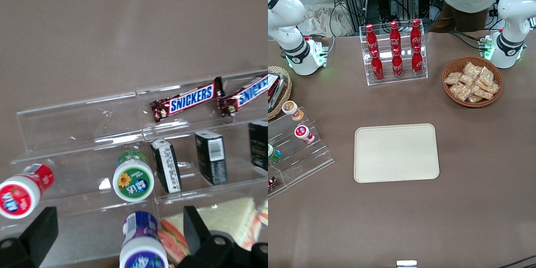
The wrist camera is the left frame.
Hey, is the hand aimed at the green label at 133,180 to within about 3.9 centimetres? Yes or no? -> Yes.
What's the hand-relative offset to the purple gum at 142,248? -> It's 1.6 centimetres right, 8.2 centimetres down and 6.9 centimetres forward.
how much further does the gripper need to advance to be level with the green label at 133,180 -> Estimated 12.8 centimetres.
